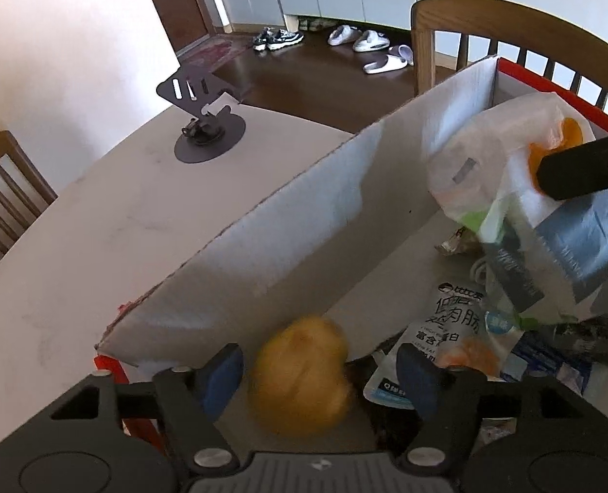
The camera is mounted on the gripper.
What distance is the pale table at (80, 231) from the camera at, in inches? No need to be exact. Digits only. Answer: 13
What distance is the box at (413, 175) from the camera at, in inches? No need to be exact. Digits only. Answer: 8
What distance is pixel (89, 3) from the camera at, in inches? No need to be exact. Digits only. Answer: 28
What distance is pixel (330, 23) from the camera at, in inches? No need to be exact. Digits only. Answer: 81
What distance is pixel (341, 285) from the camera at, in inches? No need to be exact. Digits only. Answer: 9
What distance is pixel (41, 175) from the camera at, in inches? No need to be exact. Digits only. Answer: 31
